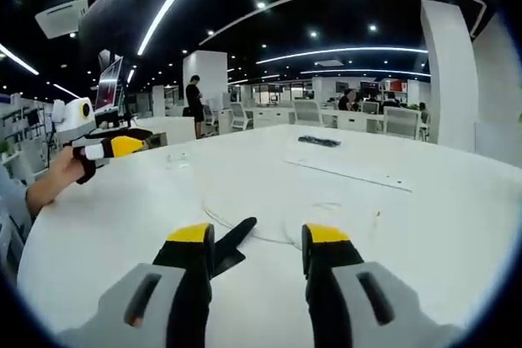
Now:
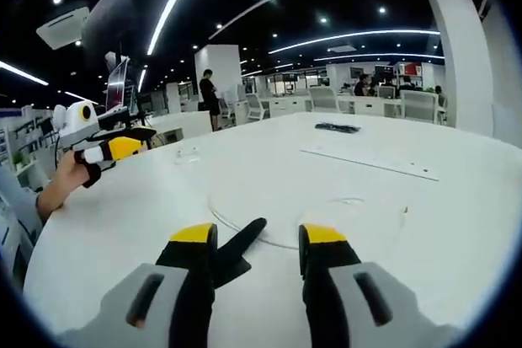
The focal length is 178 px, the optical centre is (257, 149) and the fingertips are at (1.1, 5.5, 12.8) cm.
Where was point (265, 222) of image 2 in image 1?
[255, 221]
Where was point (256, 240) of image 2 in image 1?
[247, 236]
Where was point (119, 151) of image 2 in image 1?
[121, 149]
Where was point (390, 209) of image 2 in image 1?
[364, 213]
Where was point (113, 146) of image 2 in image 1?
[115, 144]
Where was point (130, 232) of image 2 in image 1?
[125, 230]
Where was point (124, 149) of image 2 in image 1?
[125, 148]
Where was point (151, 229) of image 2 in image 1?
[143, 228]
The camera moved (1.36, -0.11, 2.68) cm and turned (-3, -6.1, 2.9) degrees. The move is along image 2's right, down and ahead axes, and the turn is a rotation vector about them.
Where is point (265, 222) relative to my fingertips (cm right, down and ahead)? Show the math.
Match in image 1: (255, 221)
Lens distortion: small
Without the rotation = (255, 221) rotated by (3, 6.1, -2.9) degrees = (277, 210)
Disparity in x = 277 - 265 = 12 px
Pixels from centre = 277 - 257 = 20 px
Depth = (focal length * move right - pixels from centre * move ahead) / disparity = (178 * 1.36 - 20 * 2.68) / 12 = (242.08 - 53.6) / 12 = 188.48 / 12 = 15.7 cm
Right of the camera ≈ 0.8 cm
Down from the camera ≈ 6.9 cm
Offset = (right, down, depth) - fingertips = (0.8, 6.9, 15.7) - (1.1, 5.5, 12.8) = (-0.3, 1.4, 2.9) cm
Between the fingers? no
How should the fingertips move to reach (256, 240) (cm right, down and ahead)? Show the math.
Match in image 1: (247, 236)
Lens distortion: small
Without the rotation = (247, 236) rotated by (3, 6.1, -2.9) degrees = (270, 225)
Disparity in y = 225 - 240 = -15 px
Pixels from centre = 225 - 149 = 76 px
Depth = (focal length * move down - pixels from centre * move ahead) / disparity = (178 * (-0.11) - 76 * 2.68) / (-15) = (-19.58 - 203.68) / (-15) = -223.26 / (-15) = 14.9 cm
Right of the camera ≈ -0.1 cm
Down from the camera ≈ 8.4 cm
Offset = (right, down, depth) - fingertips = (-0.1, 8.4, 14.9) - (1.1, 5.5, 12.8) = (-1.2, 2.9, 2.1) cm
Between the fingers? no
